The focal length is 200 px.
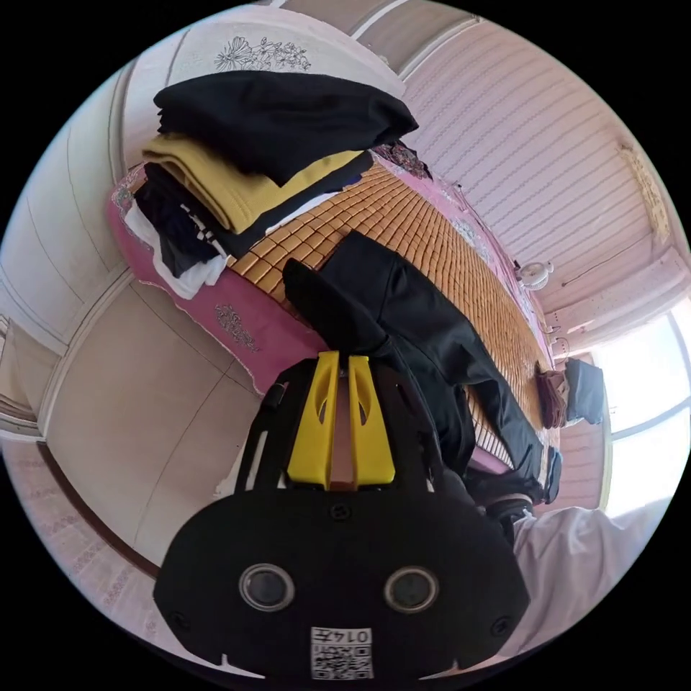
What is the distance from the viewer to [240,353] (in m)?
0.514

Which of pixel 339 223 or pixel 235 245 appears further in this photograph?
pixel 339 223

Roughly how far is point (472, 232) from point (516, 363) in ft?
2.852

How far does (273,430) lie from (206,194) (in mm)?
240

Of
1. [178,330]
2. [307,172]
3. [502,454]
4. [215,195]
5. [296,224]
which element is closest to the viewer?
[215,195]

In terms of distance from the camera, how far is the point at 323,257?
13.65 inches

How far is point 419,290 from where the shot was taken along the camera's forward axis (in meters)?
0.391

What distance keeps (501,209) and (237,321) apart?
2.416 meters

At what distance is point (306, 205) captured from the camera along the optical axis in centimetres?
34.0

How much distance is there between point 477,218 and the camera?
1.315 metres

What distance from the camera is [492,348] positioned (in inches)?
22.22

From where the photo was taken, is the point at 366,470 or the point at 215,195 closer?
the point at 366,470

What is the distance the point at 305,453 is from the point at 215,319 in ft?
1.603

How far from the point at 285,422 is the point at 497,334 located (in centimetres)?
82.8

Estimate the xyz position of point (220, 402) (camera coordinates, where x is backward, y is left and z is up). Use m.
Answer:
(-0.661, 0.477, -0.188)

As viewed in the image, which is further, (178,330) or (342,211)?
(178,330)

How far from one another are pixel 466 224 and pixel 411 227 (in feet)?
2.629

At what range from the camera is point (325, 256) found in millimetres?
348

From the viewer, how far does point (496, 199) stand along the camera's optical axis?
1.303 metres

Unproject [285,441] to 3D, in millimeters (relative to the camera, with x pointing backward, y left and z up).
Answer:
(-69, 23, -33)

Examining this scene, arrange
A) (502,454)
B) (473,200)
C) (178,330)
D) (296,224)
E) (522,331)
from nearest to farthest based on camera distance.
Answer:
(296,224)
(502,454)
(178,330)
(522,331)
(473,200)

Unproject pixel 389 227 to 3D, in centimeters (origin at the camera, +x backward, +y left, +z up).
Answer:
(-48.4, -11.3, 33.7)

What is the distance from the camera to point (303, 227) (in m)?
0.347
